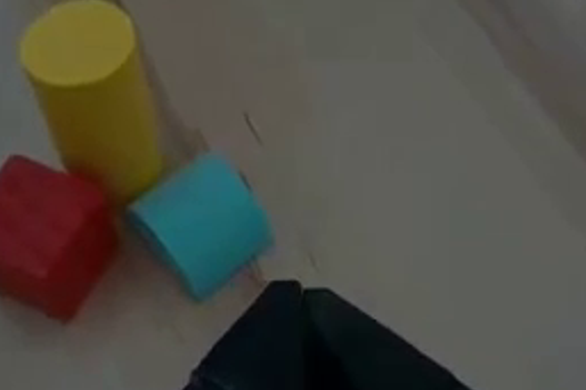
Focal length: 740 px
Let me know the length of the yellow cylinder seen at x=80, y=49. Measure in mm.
It's 57 mm long.
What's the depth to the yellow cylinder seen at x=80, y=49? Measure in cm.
18.6 cm or so.
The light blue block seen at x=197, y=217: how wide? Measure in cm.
3.2 cm wide.
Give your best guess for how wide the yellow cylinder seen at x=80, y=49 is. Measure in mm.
About 28 mm across.
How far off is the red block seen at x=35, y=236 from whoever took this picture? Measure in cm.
19.2 cm from the camera.
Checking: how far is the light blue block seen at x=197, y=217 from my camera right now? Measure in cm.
It's roughly 20.8 cm from the lens.
